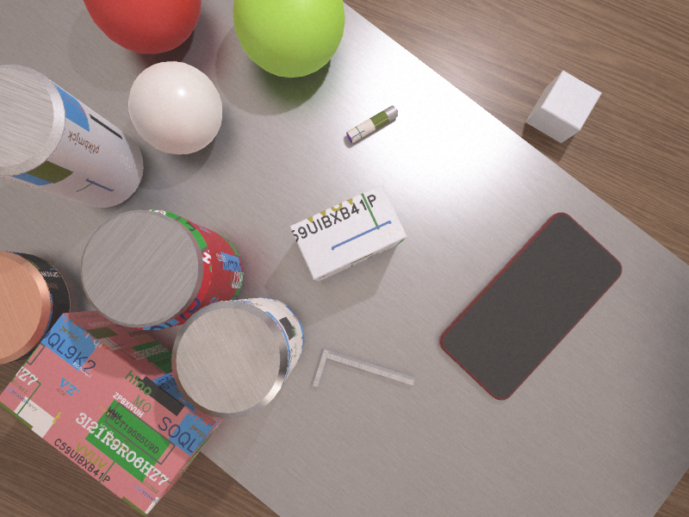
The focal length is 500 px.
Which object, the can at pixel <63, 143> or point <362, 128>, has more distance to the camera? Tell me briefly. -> I think point <362, 128>.
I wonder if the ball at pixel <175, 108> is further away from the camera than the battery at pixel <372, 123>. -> no
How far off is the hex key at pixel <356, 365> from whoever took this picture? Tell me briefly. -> About 39.0 centimeters from the camera.
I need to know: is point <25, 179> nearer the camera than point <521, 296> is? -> yes
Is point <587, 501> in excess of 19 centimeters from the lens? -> yes
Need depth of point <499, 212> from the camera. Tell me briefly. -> Roughly 40.5 centimeters from the viewpoint.
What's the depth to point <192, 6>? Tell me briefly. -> It's roughly 36.9 centimeters from the lens.
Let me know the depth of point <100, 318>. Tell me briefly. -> The camera is 36.2 centimeters from point <100, 318>.
